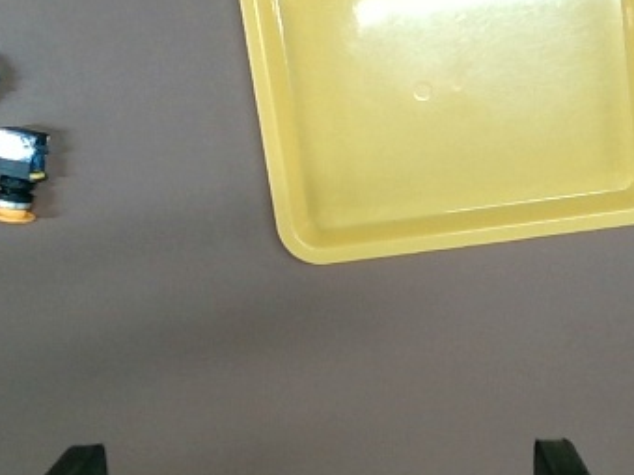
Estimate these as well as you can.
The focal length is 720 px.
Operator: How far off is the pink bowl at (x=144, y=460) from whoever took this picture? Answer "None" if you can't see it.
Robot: None
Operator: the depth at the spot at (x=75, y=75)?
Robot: 25.0 inches
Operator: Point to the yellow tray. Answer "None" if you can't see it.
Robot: (x=461, y=79)
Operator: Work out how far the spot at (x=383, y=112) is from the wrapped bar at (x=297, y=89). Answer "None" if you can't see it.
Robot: None
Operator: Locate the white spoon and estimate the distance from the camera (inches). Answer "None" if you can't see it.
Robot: None
